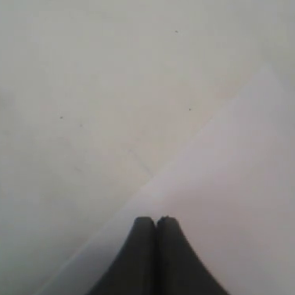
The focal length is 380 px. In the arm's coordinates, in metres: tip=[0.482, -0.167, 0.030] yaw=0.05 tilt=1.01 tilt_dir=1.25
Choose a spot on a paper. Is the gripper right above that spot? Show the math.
Paper: pixel (277, 209)
Going straight down, the gripper lands at: (148, 249)
Offset right in the image ≈ 0.061 m
Offset up in the image ≈ 0.026 m
Image right, in the arm's axes = (cos(yaw), sin(yaw)) = (cos(0.05), sin(0.05)) = (0.999, 0.050)
Image up, in the arm's axes = (-sin(yaw), cos(yaw)) = (-0.050, 0.999)
Move = offset right × image right + offset up × image up = 0.061 × (0.999, 0.050) + 0.026 × (-0.050, 0.999) = (0.060, 0.029) m
Target = tip + move = (0.482, -0.167) + (0.060, 0.029) = (0.542, -0.138) m
Length of the move = √(0.060² + 0.029²) = 0.067 m
Lined up (within 0.02 m)? 0.067 ≥ 0.02, so no
